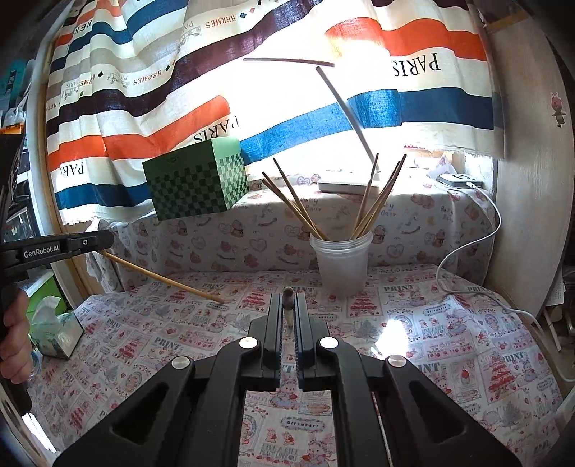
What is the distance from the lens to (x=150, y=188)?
38.1 centimetres

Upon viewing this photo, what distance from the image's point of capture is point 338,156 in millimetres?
437

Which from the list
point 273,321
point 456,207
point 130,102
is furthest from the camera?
point 130,102

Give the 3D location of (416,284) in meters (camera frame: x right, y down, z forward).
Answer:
(0.221, 0.072, 0.328)

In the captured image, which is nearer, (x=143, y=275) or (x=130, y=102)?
(x=130, y=102)

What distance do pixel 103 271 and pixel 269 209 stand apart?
23.22 inches

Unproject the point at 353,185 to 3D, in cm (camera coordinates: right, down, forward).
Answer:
(11.0, -9.5, 34.9)

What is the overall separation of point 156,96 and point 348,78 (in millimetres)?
427

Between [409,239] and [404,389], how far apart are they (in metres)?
0.373

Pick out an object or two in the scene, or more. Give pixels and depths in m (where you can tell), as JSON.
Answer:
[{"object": "low ledge", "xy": [222, 234], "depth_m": 0.428}, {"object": "white lamp", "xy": [345, 108], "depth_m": 0.317}, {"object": "clear plastic cup", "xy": [340, 262]}, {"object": "tissue pack", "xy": [54, 329]}, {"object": "white cable", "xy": [459, 247]}]

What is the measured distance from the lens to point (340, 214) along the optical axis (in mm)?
372

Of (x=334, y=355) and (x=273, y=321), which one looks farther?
(x=273, y=321)

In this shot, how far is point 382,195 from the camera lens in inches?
10.52

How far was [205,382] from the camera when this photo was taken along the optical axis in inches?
2.44

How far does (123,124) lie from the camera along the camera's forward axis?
0.351 metres

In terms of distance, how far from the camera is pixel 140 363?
0.240 m

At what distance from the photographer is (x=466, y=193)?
30.5 centimetres

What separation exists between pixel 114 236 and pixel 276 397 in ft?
1.953
